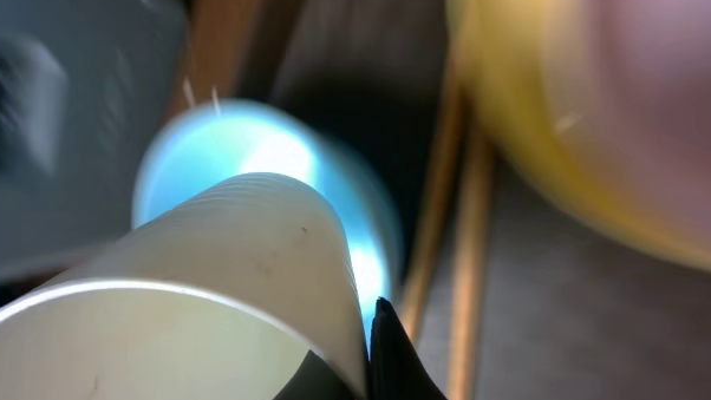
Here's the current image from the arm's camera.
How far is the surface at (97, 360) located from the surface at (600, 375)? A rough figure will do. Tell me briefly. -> Roughly 166mm.
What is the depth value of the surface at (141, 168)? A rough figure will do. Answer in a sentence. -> I'd estimate 221mm.
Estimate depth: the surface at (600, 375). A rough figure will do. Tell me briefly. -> Approximately 141mm.
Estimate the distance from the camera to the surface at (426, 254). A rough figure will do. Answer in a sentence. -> The surface at (426, 254) sits about 157mm away.
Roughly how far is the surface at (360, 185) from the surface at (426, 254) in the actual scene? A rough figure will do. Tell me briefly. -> Roughly 39mm.
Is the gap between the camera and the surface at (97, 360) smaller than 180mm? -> yes
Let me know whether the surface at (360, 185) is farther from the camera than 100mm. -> yes
